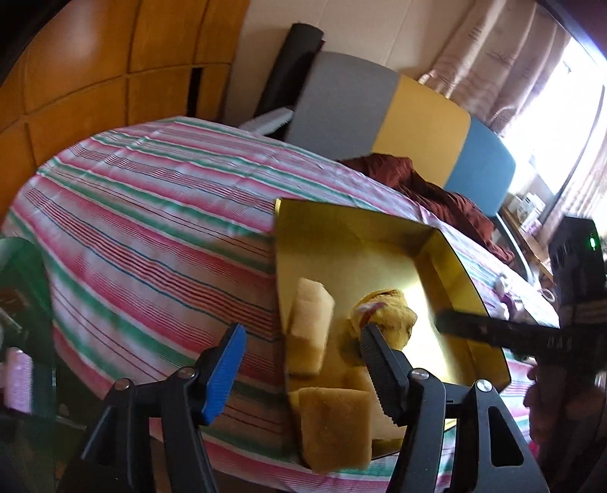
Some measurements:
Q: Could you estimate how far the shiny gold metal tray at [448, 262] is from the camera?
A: Its depth is about 31.6cm.
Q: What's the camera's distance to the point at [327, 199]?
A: Roughly 39.6cm from the viewpoint.
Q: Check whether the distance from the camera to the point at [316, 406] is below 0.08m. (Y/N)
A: N
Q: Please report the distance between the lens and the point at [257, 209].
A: Depth: 33.0cm.
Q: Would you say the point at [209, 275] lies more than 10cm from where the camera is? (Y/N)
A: Y
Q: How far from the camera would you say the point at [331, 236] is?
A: Close to 32.9cm.
